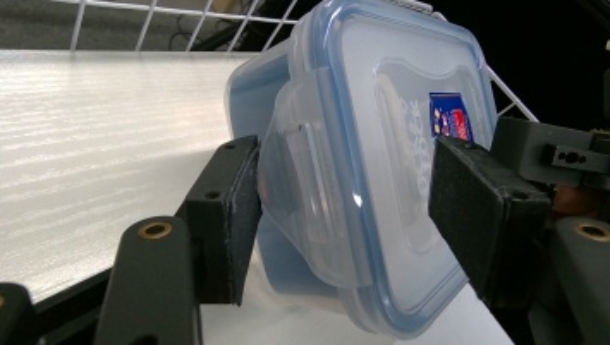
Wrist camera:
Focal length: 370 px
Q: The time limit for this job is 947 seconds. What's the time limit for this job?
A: The time limit is 947 seconds.
Q: I want to know how far the spot at [318, 33] is from the camera. (in inches) Digits only.
A: 3.7
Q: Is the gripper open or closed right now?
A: It is open.
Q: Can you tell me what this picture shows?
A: A black robotic gripper is positioned around a translucent plastic container with a clip-on lid, on a white surface with a white wire rack behind it.
